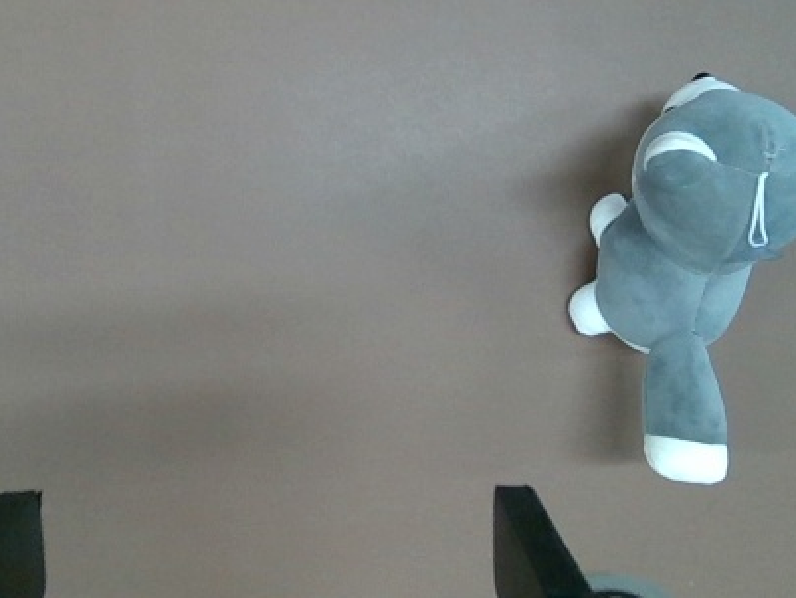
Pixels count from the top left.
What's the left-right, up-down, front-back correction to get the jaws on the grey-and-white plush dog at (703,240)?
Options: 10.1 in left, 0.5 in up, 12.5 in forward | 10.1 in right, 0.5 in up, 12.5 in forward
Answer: 10.1 in right, 0.5 in up, 12.5 in forward
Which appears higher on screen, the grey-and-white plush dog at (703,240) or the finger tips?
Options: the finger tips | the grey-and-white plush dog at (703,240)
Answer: the grey-and-white plush dog at (703,240)
